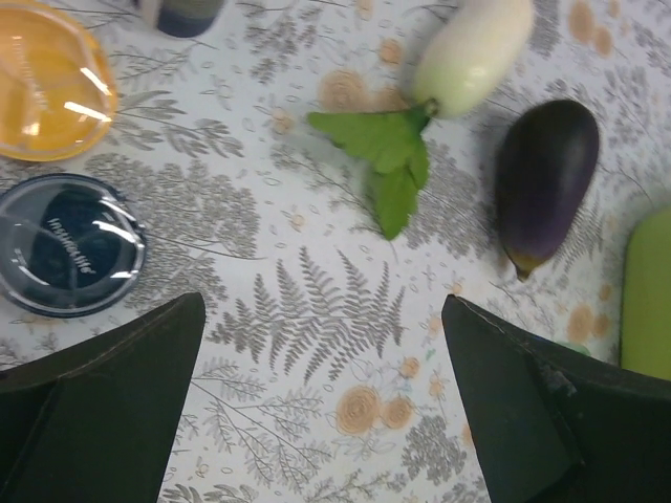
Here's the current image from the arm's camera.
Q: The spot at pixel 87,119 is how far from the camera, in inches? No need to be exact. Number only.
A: 8
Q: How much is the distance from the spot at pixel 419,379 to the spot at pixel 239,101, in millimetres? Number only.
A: 262
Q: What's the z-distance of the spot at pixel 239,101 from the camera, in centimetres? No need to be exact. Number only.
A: 26
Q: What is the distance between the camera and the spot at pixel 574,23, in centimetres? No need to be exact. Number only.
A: 40
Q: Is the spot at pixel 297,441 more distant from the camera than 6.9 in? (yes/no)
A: yes
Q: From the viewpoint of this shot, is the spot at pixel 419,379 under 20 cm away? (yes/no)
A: no
